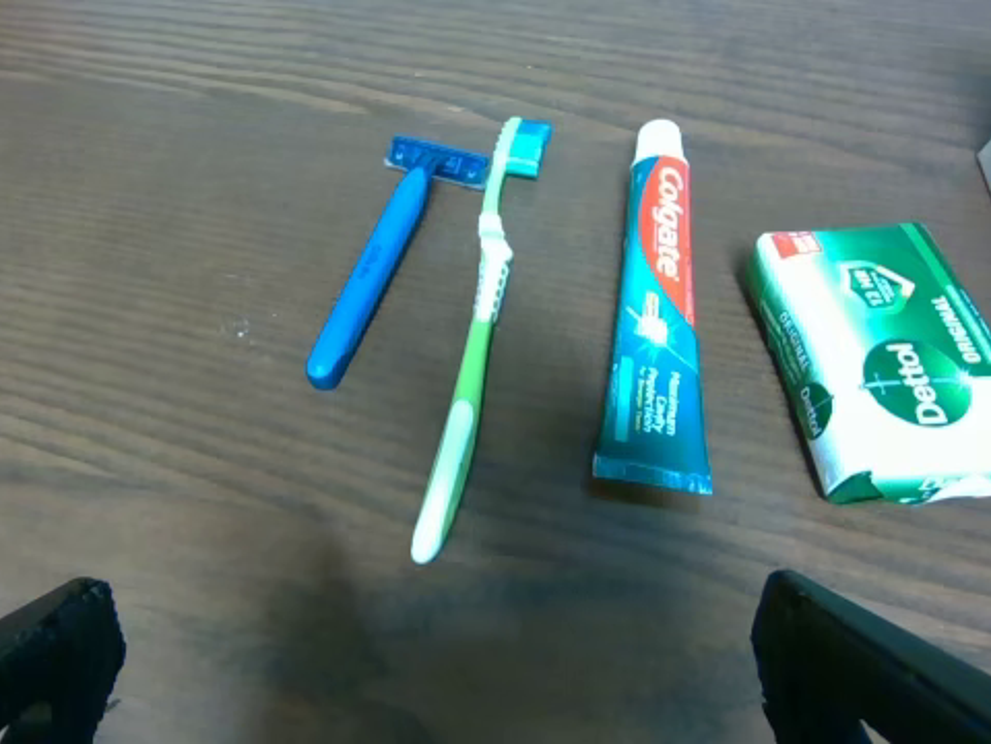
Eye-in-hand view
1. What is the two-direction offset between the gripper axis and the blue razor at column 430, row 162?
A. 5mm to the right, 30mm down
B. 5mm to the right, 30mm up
B. 5mm to the right, 30mm up
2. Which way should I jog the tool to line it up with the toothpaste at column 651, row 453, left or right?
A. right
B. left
A. right
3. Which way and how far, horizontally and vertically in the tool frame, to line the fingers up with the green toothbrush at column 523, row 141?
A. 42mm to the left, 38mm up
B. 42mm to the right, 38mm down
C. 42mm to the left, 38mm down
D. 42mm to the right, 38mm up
D. 42mm to the right, 38mm up
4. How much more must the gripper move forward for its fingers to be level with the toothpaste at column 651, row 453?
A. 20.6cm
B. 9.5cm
B. 9.5cm
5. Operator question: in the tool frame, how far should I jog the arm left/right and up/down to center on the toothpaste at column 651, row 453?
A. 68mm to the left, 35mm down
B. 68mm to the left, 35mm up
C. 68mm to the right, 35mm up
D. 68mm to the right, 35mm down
D. 68mm to the right, 35mm down
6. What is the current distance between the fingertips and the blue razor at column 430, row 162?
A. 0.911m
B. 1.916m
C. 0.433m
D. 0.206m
D. 0.206m
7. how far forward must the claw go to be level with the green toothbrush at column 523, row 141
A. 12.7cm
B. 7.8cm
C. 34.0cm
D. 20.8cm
D. 20.8cm
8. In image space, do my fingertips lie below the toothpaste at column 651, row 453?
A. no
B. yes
B. yes
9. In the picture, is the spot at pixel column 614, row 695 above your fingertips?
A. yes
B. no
B. no
